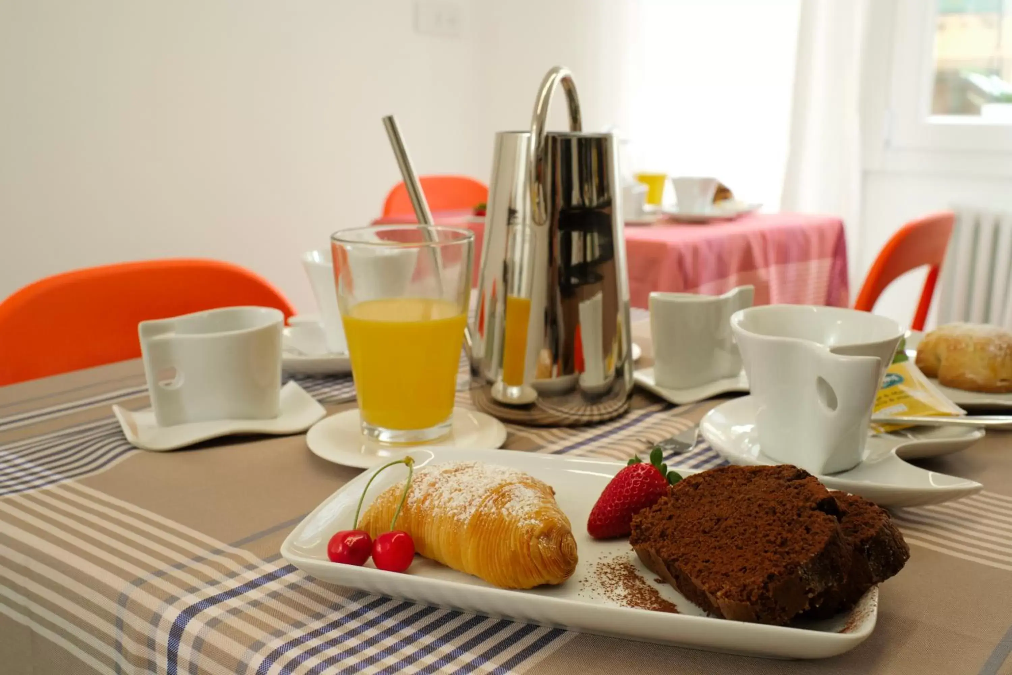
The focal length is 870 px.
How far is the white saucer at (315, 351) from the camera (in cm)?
89.7
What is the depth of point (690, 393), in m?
0.807
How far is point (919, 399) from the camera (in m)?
0.688
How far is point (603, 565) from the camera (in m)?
0.416
